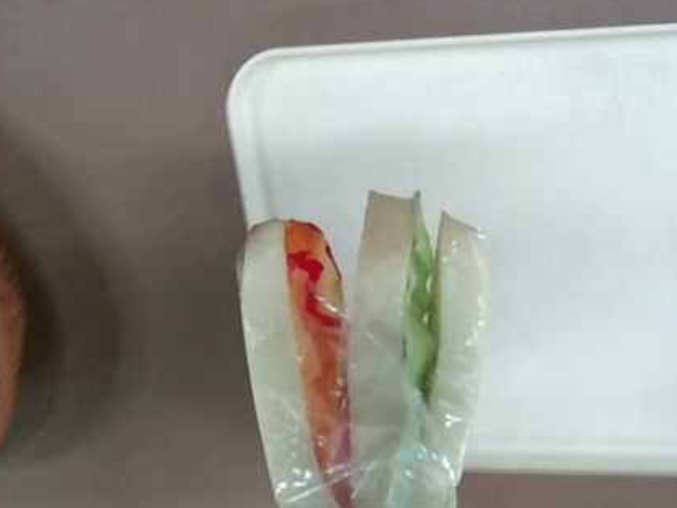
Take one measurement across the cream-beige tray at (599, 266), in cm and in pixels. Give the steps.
Real size: about 27.2 cm
Edges: (585, 32), (613, 472)
Size in pixels = sqrt((613 - 585)^2 + (472 - 32)^2) = 441 px
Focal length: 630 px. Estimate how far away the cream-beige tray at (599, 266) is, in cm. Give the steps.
Distance from the camera = focal length * real size / size in pixels = 630 * 27.2 / 441 = 38.9 cm
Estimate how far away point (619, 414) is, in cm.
40.5
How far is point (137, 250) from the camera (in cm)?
39.8
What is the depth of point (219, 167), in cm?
37.0
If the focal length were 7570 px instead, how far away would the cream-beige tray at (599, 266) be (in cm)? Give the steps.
Distance from the camera = focal length * real size / size in pixels = 7570 * 27.2 / 441 = 466.9 cm
